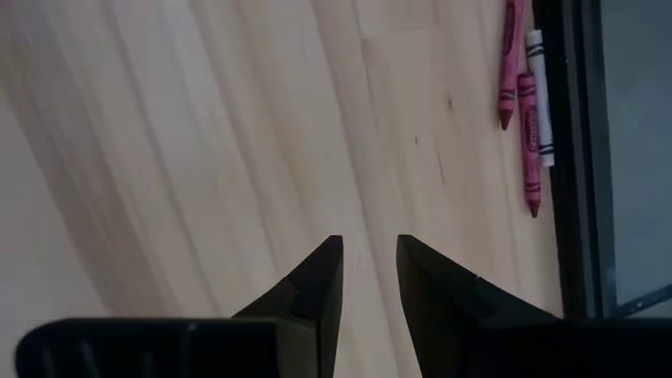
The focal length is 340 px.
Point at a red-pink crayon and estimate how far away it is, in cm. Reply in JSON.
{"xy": [526, 78], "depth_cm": 20.2}
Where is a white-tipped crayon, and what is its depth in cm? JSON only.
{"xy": [532, 38], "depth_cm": 19.9}
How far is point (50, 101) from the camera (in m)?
0.15
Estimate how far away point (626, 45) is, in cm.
21.3
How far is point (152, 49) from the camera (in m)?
0.16
